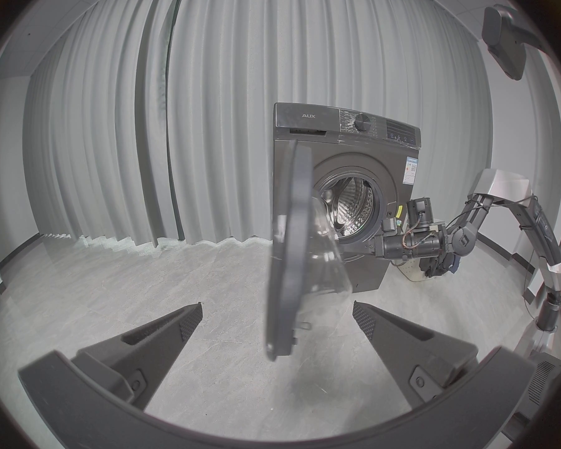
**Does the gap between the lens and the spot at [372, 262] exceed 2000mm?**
Nope.

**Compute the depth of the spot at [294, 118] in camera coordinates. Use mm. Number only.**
457

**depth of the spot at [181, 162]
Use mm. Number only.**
952

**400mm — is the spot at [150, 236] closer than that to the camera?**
Nope.

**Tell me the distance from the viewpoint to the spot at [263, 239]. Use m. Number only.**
1.250

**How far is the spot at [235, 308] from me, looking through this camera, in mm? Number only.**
714

